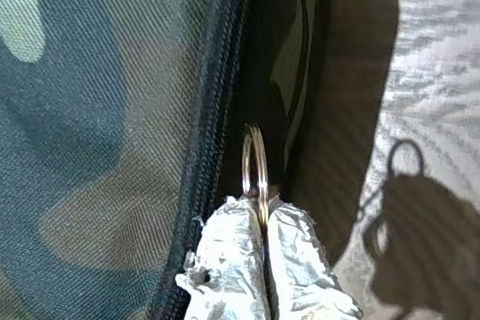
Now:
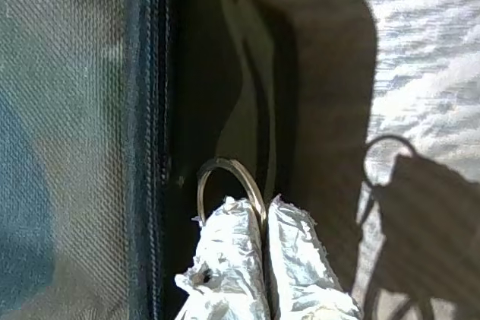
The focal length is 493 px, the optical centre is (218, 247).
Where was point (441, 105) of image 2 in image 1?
[457, 67]
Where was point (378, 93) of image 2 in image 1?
[400, 50]
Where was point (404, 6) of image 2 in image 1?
out of view
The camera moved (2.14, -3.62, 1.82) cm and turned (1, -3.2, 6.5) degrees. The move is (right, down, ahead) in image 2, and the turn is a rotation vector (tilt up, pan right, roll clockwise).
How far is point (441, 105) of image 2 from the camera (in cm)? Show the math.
In image 1: (457, 67)
Lens distortion: small
Without the rotation = (457, 67) rotated by (-1, 3.2, -6.5) degrees = (468, 44)
Disparity in y = 44 - 105 = -61 px
Pixels from centre = 44 - 247 = -203 px
Depth = (focal length * move down - pixels from centre * move ahead) / disparity = (493 * (-3.62) - (-203) * 1.82) / (-61) = (-1784.66 - (-369.46)) / (-61) = -1415.2 / (-61) = 23.2 cm
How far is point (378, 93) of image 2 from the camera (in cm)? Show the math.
In image 1: (400, 50)
Lens distortion: small
Without the rotation = (400, 50) rotated by (-1, 3.2, -6.5) degrees = (407, 35)
Disparity in y = 35 - 93 = -58 px
Pixels from centre = 35 - 247 = -212 px
Depth = (focal length * move down - pixels from centre * move ahead) / disparity = (493 * (-3.62) - (-212) * 1.82) / (-58) = (-1784.66 - (-385.84)) / (-58) = -1398.82 / (-58) = 24.1 cm
